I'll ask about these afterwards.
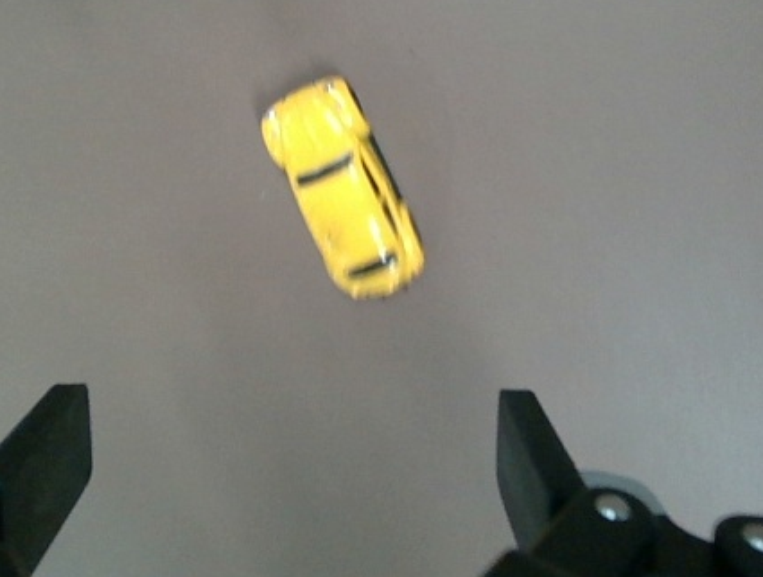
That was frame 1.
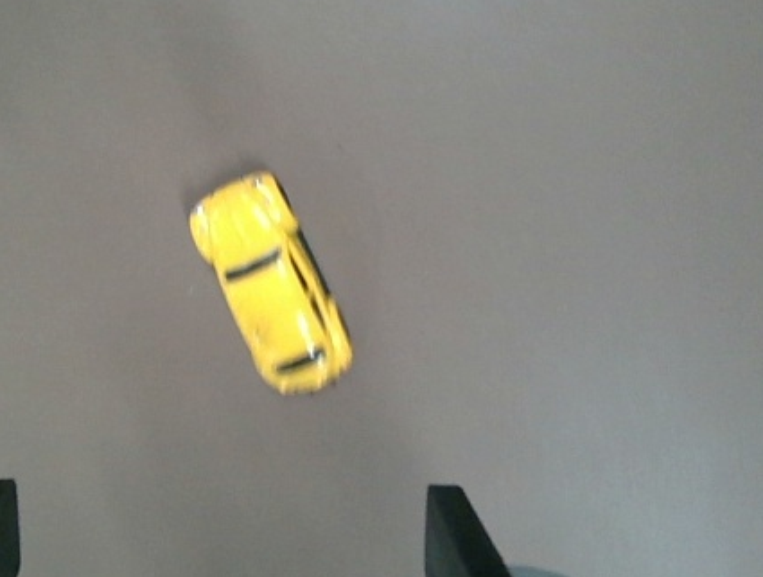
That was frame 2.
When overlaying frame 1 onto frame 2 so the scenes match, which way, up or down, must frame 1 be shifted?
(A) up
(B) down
B
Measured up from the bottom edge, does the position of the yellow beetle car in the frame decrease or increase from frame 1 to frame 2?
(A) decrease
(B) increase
A
